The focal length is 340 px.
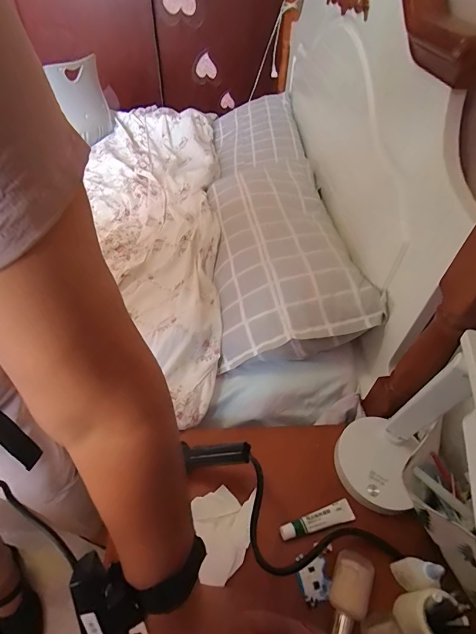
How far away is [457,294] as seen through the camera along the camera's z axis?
404 millimetres

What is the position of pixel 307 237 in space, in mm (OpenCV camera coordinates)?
(154, -178, 764)

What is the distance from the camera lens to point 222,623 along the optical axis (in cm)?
30.8

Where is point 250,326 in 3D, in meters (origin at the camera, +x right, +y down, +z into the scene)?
(0.024, 0.019, 0.680)

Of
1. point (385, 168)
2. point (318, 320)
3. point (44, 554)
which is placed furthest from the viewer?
point (44, 554)

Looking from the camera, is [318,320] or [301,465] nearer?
[301,465]

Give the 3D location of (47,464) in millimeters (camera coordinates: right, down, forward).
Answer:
(-315, 244, 565)

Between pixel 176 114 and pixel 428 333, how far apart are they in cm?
128.9

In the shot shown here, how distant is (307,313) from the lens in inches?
25.90

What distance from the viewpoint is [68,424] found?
0.725 feet

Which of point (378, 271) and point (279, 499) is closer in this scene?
point (279, 499)

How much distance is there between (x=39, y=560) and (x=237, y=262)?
93.1 centimetres

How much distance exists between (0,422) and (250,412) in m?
0.405

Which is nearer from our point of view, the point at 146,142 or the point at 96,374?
the point at 96,374

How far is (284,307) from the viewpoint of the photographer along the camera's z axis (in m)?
0.673

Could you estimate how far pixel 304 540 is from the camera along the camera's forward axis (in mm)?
478

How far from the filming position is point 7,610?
0.790 metres

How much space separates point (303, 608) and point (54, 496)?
1.477 ft

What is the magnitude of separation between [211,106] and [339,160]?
112.3cm

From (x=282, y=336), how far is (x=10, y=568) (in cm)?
88.3

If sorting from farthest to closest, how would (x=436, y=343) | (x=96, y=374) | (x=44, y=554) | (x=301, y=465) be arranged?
(x=44, y=554) > (x=301, y=465) > (x=436, y=343) > (x=96, y=374)

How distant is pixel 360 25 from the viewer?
700mm

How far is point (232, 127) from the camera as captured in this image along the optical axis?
129.4 cm
